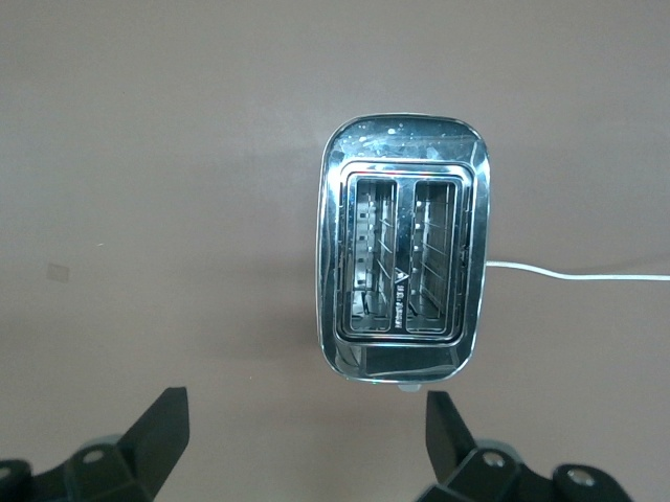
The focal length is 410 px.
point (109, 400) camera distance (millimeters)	580
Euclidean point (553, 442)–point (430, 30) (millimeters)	602
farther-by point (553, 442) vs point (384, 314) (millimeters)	192
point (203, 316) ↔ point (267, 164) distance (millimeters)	227
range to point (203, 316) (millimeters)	563
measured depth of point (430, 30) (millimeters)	513
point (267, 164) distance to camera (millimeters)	535
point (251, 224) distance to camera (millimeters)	546
